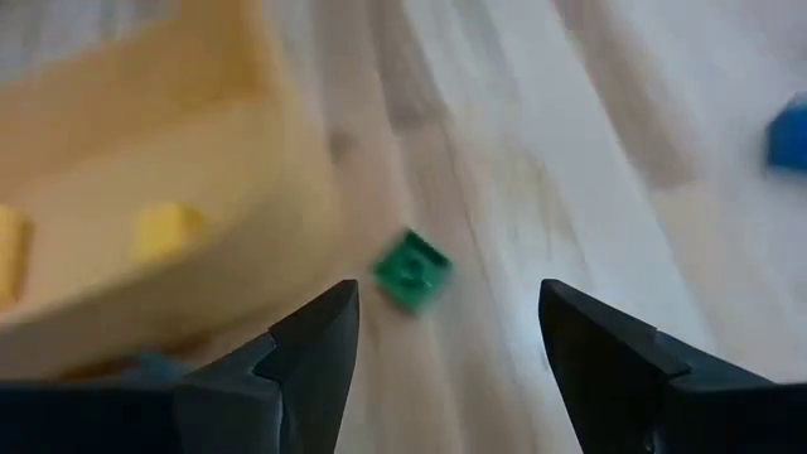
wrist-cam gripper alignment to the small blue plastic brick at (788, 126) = right by 20.5 centimetres / up by 2.9 centimetres
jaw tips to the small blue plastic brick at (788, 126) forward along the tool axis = 14.0 centimetres
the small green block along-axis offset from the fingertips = 10.6 centimetres
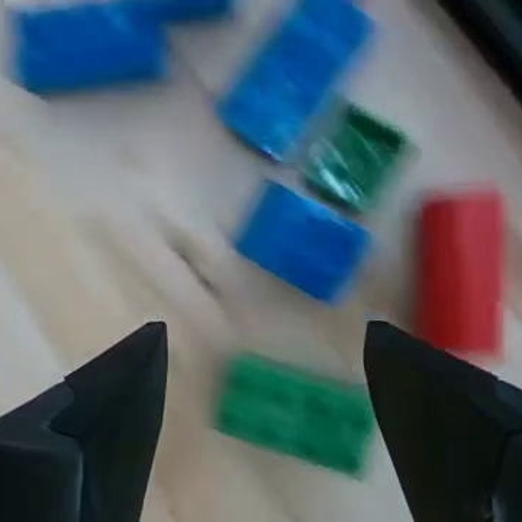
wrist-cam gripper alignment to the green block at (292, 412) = right by 1.8 centimetres / down by 6.4 centimetres
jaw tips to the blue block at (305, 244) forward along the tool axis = 7.6 centimetres
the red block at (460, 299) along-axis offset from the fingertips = 5.4 centimetres
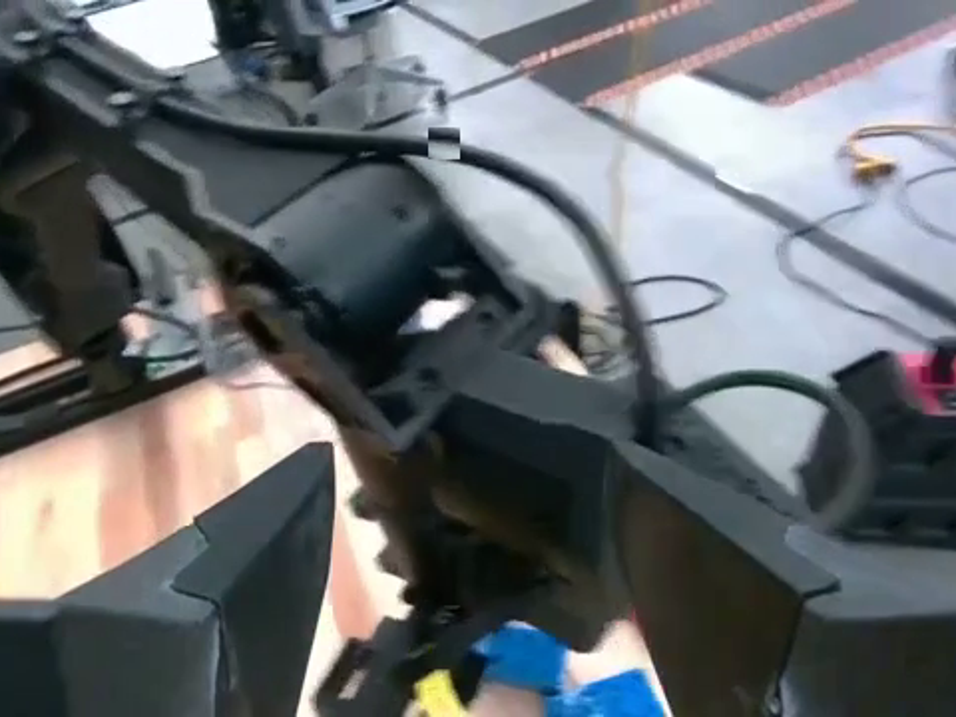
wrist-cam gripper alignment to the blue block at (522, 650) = right by 6.1 centimetres / down by 25.2 centimetres
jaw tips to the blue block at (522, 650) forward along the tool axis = 21.3 centimetres
